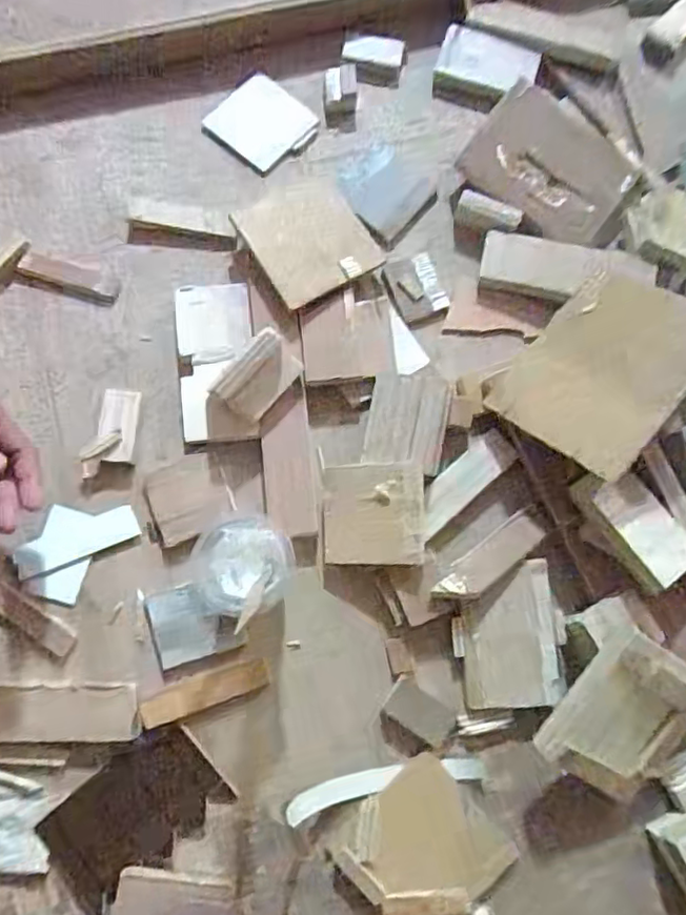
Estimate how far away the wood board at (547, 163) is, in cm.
60.5
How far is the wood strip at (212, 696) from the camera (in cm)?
51.5
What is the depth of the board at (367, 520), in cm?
52.8
